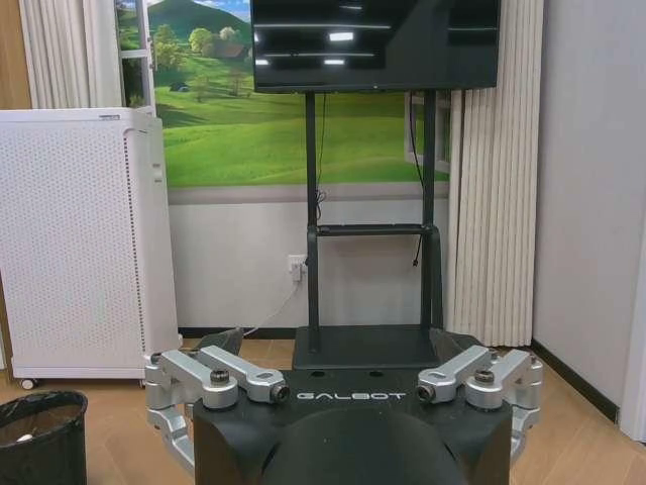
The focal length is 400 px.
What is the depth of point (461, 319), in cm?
180.2
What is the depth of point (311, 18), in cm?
151.6
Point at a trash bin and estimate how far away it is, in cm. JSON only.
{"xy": [36, 439], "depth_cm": 87.5}
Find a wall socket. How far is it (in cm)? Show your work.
Position in the image: (297, 267)
Endpoints: (297, 255), (297, 281)
Apparent size = 281 - 255 = 26 px
Real size ≈ 12.9 cm
Distance from the camera = focal length * real size / apparent size = 400 * 12.9 / 26 = 198.5 cm
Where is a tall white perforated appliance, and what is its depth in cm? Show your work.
Position in the image: (86, 265)
Endpoints: (83, 110), (91, 377)
Apparent size = sqrt((91 - 83)^2 + (377 - 110)^2) = 267 px
Real size ≈ 99.6 cm
Distance from the camera = focal length * real size / apparent size = 400 * 99.6 / 267 = 149.2 cm
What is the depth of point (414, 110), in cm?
180.7
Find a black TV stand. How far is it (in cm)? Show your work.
Position in the image: (373, 346)
Endpoints: (306, 230), (436, 228)
Apparent size = sqrt((436 - 306)^2 + (230 - 228)^2) = 130 px
Real size ≈ 54.4 cm
Distance from the camera = focal length * real size / apparent size = 400 * 54.4 / 130 = 167.4 cm
